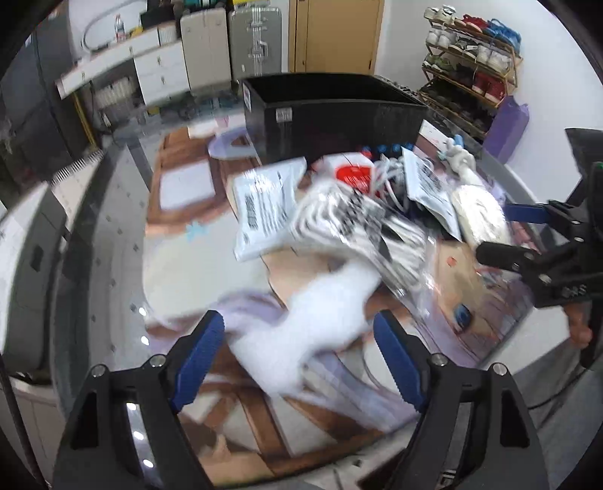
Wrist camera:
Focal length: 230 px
1. Which is the more distant of the point at (177, 80) and the point at (226, 233)?
point at (177, 80)
2. Which is the more distant of the point at (411, 189) and the point at (347, 362)?
point at (411, 189)
3. Which is the more distant of the point at (381, 202) and the point at (277, 57)?
point at (277, 57)
4. Looking at this photo, what's the depth of the point at (136, 203)? (in cm) Just the number.
19.8
